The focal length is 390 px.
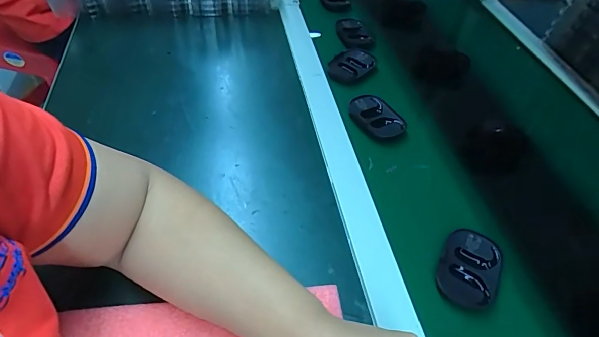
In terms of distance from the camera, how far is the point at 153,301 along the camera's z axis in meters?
0.34

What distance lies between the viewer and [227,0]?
0.68 m

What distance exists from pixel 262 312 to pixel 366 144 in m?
0.29

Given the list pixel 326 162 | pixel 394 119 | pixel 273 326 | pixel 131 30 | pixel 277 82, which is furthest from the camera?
pixel 131 30

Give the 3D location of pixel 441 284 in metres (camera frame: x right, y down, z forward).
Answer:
(0.140, 0.114, 0.381)

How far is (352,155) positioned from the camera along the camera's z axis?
500mm

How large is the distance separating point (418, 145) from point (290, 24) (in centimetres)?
34.5

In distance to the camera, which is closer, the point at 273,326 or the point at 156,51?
the point at 273,326

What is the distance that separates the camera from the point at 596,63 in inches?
25.25

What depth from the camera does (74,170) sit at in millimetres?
270

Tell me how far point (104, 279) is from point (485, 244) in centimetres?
37.9

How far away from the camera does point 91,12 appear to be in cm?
65.8

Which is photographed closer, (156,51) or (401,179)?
(401,179)

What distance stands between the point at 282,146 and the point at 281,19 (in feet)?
1.09

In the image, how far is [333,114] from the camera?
21.45 inches

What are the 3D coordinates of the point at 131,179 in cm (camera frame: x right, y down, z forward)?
(-14.3, 0.9, 33.1)

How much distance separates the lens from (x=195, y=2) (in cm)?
67.1

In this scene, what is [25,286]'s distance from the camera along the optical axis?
0.717 ft

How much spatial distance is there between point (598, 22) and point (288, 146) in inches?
21.46

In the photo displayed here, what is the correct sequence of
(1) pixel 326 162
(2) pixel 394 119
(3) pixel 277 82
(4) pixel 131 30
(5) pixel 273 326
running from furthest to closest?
(4) pixel 131 30 > (3) pixel 277 82 > (2) pixel 394 119 > (1) pixel 326 162 > (5) pixel 273 326

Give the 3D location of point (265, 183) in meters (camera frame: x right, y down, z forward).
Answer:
(-0.040, 0.017, 0.454)

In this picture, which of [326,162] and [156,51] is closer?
[326,162]

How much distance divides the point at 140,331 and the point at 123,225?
0.295 ft
